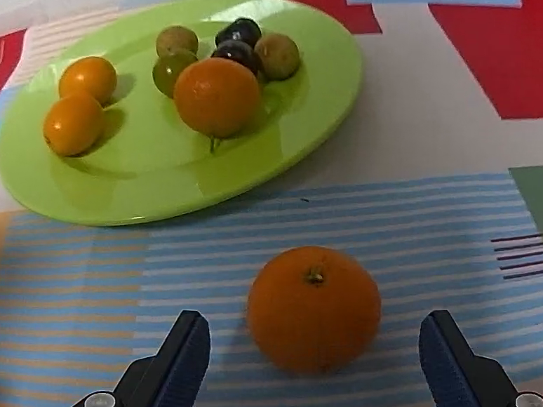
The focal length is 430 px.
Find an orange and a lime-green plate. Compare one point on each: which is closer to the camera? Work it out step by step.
Orange: at (313, 307), depth ~ 12.0 cm
Lime-green plate: at (150, 167), depth ~ 20.0 cm
Depths: 12.0 < 20.0
Answer: orange
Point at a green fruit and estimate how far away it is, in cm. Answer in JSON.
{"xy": [169, 62], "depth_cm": 22.5}
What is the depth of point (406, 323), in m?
0.149
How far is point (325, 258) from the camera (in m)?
0.130
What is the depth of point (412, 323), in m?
0.148
